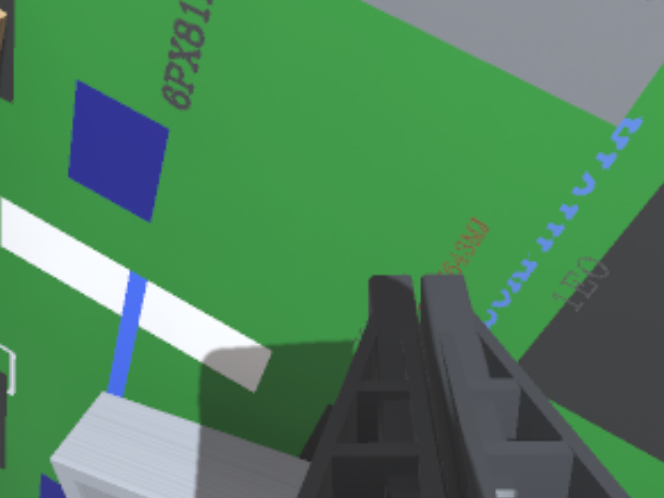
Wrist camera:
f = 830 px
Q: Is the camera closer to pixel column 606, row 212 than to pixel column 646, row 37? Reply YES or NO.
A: NO.
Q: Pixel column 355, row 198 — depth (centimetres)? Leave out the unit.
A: 16.7
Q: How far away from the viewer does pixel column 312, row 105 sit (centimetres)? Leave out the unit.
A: 15.6
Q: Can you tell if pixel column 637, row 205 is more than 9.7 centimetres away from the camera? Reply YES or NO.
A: YES.
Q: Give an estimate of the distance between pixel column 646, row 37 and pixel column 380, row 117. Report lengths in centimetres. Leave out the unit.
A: 4.8
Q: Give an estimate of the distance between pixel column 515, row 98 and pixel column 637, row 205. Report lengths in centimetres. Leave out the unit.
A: 2.8
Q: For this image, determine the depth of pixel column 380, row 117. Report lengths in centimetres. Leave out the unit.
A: 15.1
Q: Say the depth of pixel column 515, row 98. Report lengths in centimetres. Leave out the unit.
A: 13.8
